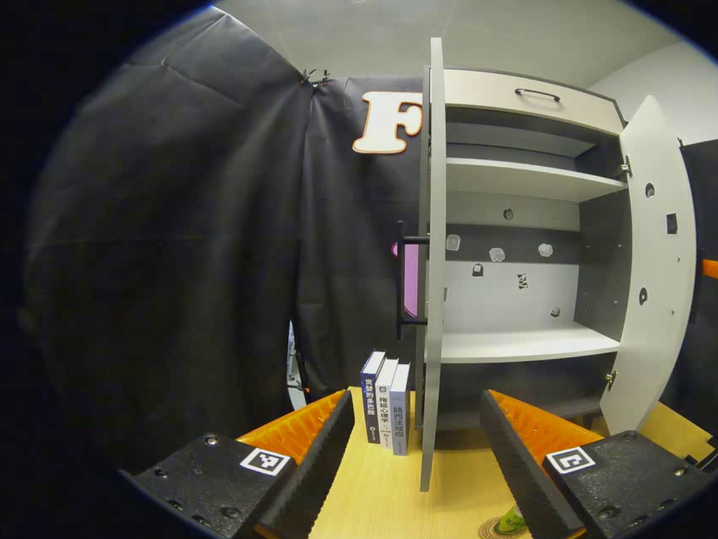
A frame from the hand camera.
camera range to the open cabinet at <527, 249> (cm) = 66
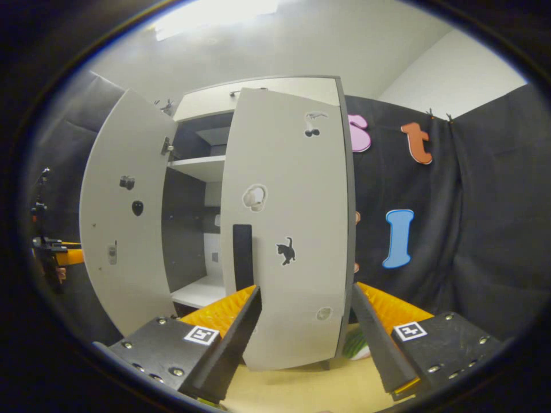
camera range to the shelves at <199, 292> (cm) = 53
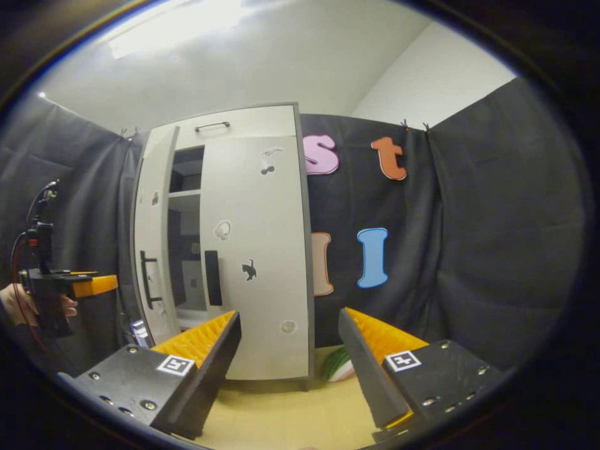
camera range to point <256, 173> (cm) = 50
